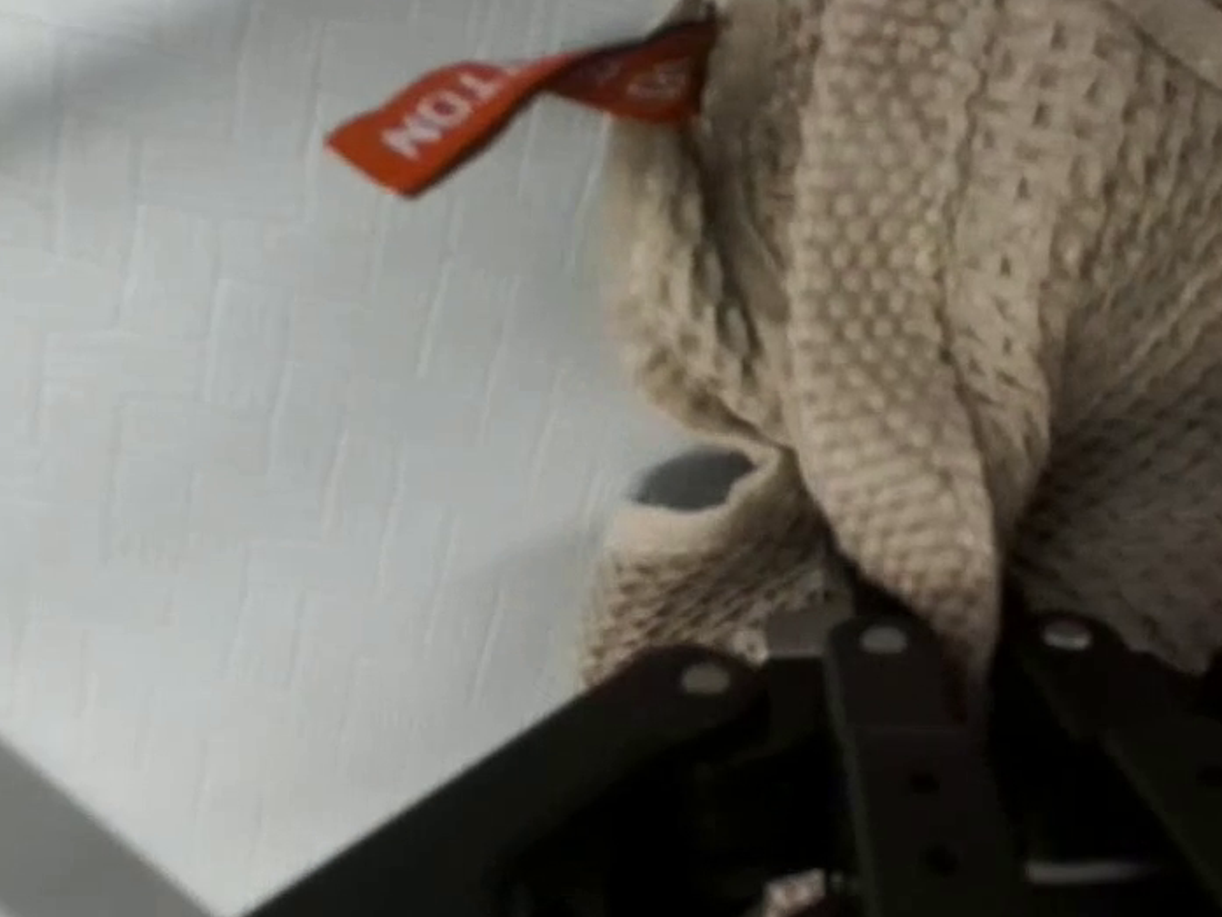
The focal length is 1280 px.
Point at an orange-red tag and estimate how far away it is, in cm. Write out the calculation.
Pixel: (405, 142)
Opposite edges: (341, 155), (707, 53)
Size in the image = sqrt((707 - 341)^2 + (155 - 53)^2) = 380 px
Real size: about 4.2 cm
Depth = focal length * real size / size in the image = 1280 * 4.2 / 380 = 14.1 cm
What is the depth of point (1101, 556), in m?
0.156
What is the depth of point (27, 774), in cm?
17.0
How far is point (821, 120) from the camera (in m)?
0.136
